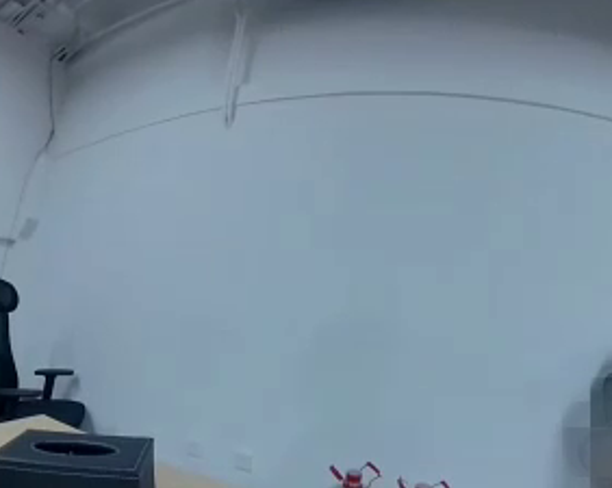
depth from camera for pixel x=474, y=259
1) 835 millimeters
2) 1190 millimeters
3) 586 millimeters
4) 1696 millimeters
2) 1190 millimeters
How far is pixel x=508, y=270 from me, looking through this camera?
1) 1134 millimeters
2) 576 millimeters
1) 1134 millimeters
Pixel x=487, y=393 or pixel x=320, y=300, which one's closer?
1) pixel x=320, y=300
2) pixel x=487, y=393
2) pixel x=487, y=393
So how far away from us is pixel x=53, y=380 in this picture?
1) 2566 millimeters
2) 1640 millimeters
2) 1640 millimeters
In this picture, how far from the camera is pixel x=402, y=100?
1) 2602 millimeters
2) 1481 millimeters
2) 1481 millimeters
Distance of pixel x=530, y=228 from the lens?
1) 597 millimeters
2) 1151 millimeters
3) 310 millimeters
2) 1151 millimeters
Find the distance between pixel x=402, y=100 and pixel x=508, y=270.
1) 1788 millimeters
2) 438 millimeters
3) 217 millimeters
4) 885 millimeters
4) 885 millimeters
